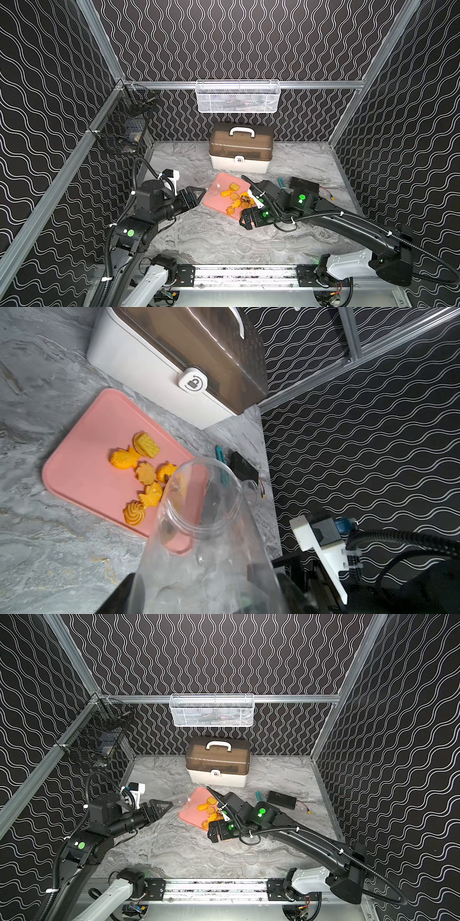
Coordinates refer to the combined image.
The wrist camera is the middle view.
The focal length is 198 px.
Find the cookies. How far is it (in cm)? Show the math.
Position in the image: (144, 473)
Edges: (137, 467), (155, 480)
Size in the image = sqrt((155 - 137)^2 + (480 - 467)^2) = 22 px
True size ≈ 4.4 cm
Depth = focal length * true size / size in the image = 198 * 4.4 / 22 = 39.6 cm
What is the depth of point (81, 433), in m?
0.334
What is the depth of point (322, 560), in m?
0.218
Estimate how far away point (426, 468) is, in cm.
58.6
